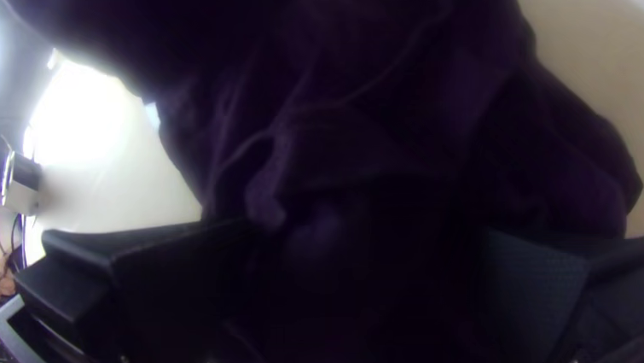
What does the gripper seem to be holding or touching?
It seems to be holding or touching a piece of dark purple cloth.
Camera-to-table at (118,166) range?
8.5in
What distance is there between point (569,285) and the table at (118,166)?
11.5in
Please tell me the depth of point (569,285) as seen from the camera.
1.6in
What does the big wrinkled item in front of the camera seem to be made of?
It seems to be made of soft fabric.
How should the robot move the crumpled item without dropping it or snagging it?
Pinch a fold firmly and lift slowly.
